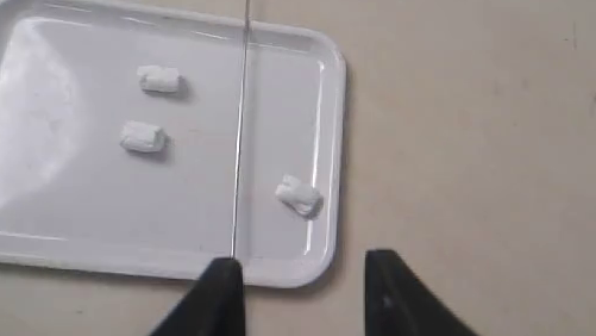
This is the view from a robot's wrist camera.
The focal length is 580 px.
The axial distance from the jaws to the skewer at (x=240, y=117) is 303 mm.
Laterally, the skewer at (x=240, y=117) lies away from the gripper tips by 41 mm left.
